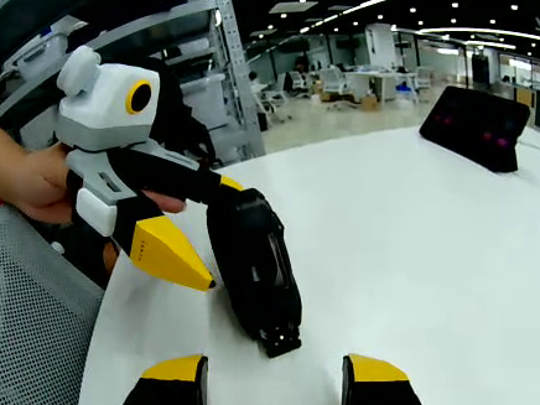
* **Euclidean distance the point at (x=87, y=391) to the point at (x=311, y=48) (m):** 6.3
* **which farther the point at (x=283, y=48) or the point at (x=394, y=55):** point at (x=283, y=48)
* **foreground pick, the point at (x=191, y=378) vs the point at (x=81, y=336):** point at (x=191, y=378)
